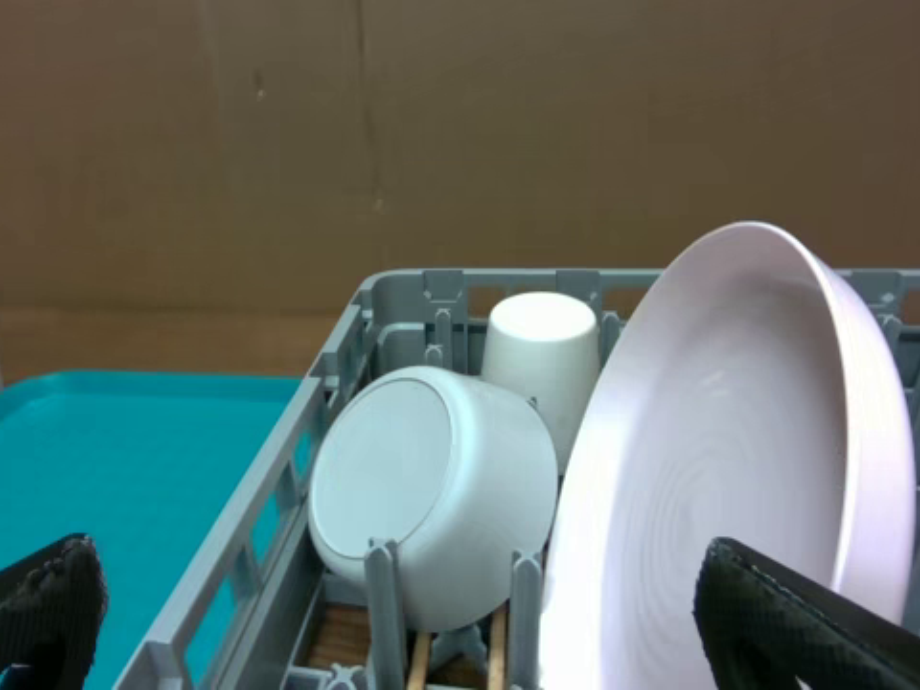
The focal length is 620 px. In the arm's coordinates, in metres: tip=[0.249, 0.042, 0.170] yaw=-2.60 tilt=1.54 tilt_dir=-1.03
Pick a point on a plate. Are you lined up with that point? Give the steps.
Plate: pixel (729, 482)
Spot straight below the gripper: below the picture
Gap right in the picture: about 0.108 m
Gap up in the picture: about 0.098 m
Picture right, in the arm's axes = (cos(yaw), sin(yaw)) = (cos(-2.60), sin(-2.60)) = (-0.857, -0.516)
Picture up, in the arm's axes = (-sin(yaw), cos(yaw)) = (0.516, -0.857)
Move = gap right * picture right + gap up * picture up = 0.108 * (-0.857, -0.516) + 0.098 * (0.516, -0.857) = (-0.042, -0.140) m
New position = tip + move = (0.249, 0.042) + (-0.042, -0.140) = (0.207, -0.098) m
Distance to move = sqrt((-0.042)^2 + (-0.140)^2) = 0.146 m
Lined up (within 0.02 m)? 0.146 >= 0.02, so no
